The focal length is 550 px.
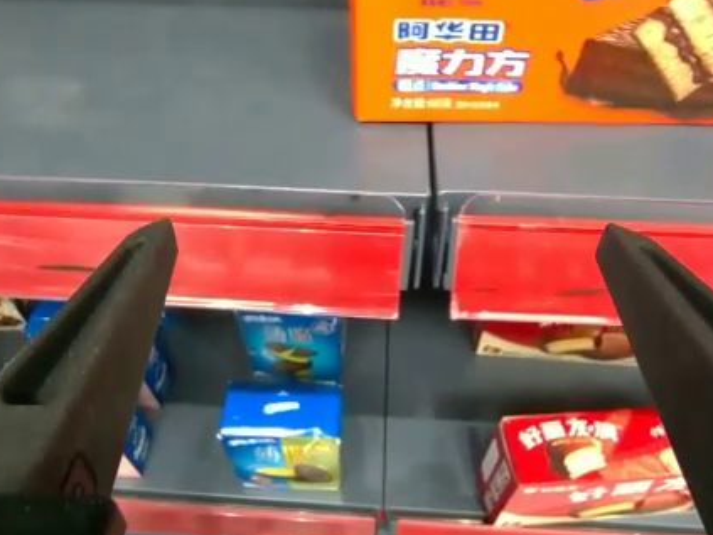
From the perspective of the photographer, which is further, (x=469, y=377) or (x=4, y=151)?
(x=469, y=377)

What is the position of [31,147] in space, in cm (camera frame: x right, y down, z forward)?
(-13.0, -4.8, 21.8)

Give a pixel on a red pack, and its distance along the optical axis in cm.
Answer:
(582, 458), 44.4 cm

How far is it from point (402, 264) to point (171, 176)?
9.3cm

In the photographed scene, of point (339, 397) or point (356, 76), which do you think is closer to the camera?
point (356, 76)

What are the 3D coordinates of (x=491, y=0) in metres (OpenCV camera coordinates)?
(0.046, -0.090, 0.185)

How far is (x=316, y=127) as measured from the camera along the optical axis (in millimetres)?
224

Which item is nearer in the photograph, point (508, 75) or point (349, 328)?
point (508, 75)

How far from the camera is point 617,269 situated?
0.12 metres

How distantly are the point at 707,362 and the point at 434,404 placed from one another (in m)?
0.51

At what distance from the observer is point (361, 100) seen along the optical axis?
0.22 m

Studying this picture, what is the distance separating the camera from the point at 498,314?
211 mm

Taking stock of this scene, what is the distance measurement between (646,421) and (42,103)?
0.48 metres

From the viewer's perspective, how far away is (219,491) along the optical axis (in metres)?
0.53

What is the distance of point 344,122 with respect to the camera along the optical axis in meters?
0.23

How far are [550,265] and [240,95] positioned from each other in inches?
5.77

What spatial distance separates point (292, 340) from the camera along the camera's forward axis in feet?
1.76

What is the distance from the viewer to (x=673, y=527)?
50.4 centimetres
